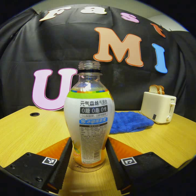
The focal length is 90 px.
The spot at pixel (x=86, y=85) vs the spot at pixel (x=69, y=71), which is nearer the lens? Answer: The spot at pixel (x=86, y=85) is nearer the lens.
What is the distance between the camera and the bottle seen at (x=89, y=117)? Answer: Estimated at 0.079 m.
Checking: how far is the spot at pixel (x=45, y=115) from my camera right now? Answer: Roughly 0.371 m.
Where along the depth axis is the spot at pixel (x=54, y=145), counting from the camera? Answer: About 0.095 m.
